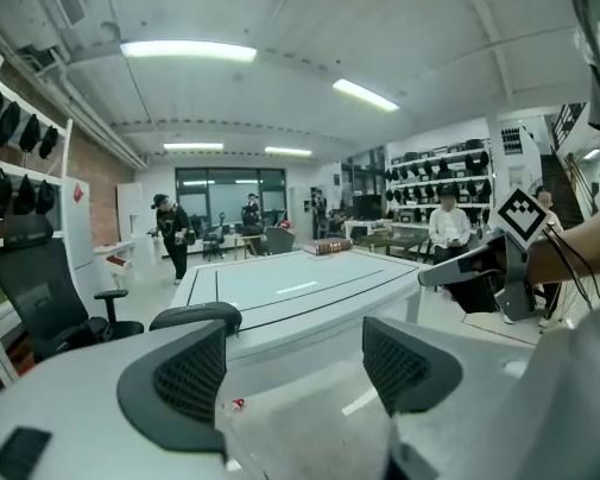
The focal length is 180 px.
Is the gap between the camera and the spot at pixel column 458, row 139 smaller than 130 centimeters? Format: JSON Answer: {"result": false}
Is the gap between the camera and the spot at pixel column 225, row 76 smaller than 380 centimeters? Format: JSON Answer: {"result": true}
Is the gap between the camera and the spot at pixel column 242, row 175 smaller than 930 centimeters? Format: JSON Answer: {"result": true}
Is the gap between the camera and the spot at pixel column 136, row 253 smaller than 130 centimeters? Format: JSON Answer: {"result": false}
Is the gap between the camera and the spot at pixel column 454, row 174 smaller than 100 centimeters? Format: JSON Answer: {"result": false}
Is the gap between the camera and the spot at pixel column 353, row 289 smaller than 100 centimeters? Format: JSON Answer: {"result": true}
